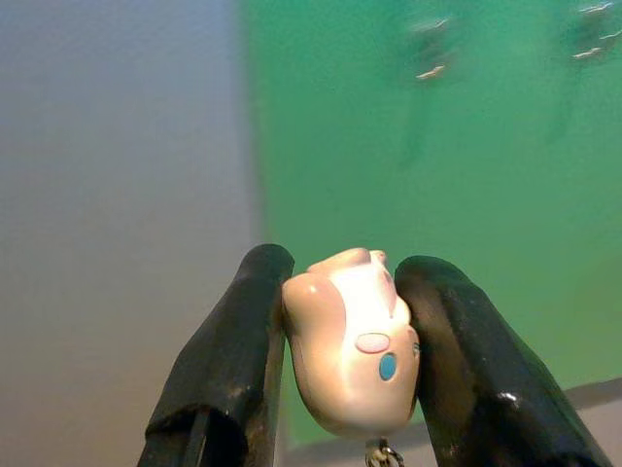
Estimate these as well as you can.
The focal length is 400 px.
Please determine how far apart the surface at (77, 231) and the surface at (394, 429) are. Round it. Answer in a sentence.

The actual distance between the surface at (77, 231) and the surface at (394, 429) is close to 21 centimetres.

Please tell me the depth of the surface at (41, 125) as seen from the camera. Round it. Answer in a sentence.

The distance from the camera to the surface at (41, 125) is 19 centimetres.

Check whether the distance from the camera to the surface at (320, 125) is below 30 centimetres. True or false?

True

